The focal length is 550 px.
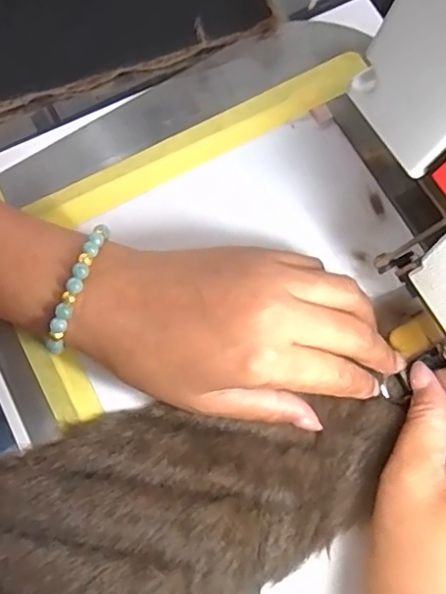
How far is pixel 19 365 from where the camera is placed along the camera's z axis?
280 millimetres

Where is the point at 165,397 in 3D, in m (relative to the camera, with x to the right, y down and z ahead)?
(-0.028, 0.047, 0.256)

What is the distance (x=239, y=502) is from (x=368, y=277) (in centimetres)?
14.1

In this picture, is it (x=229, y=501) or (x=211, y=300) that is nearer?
(x=211, y=300)

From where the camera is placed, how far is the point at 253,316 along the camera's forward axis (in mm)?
234

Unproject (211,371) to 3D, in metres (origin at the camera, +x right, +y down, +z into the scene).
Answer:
(-0.006, 0.032, 0.236)

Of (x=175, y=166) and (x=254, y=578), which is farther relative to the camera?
(x=175, y=166)

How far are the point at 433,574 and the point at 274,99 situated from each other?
25.8cm

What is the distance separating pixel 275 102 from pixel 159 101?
0.236 feet

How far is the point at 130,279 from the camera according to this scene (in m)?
0.247

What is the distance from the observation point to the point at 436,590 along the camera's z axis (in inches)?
8.95

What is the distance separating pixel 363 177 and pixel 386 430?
0.143 m

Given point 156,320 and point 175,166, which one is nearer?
point 156,320

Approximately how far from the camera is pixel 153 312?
0.786ft

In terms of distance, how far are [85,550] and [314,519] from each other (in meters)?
0.108

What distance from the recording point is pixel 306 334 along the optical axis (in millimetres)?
245

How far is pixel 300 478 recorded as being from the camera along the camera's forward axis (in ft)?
0.900

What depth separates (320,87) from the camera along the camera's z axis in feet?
1.118

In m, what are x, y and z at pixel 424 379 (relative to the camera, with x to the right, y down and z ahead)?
(0.097, 0.040, 0.286)

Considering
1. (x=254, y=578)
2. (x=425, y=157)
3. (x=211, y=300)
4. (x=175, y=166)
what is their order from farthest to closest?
1. (x=175, y=166)
2. (x=254, y=578)
3. (x=211, y=300)
4. (x=425, y=157)

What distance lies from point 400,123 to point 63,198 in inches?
7.45

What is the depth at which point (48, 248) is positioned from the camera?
0.245 meters

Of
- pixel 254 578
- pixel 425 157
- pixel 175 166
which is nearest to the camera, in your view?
pixel 425 157
